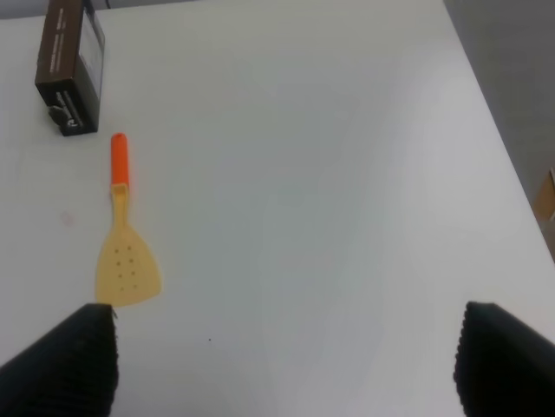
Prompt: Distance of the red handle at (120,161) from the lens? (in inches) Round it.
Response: 18 inches.

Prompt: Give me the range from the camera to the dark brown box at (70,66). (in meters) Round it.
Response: 0.45 meters.

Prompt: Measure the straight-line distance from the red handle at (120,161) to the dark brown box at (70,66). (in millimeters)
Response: 90 millimeters.

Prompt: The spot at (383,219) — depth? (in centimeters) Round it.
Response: 42 centimeters.

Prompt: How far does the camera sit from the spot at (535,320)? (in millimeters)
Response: 368 millimeters.

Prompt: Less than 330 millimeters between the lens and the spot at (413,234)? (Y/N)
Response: N.

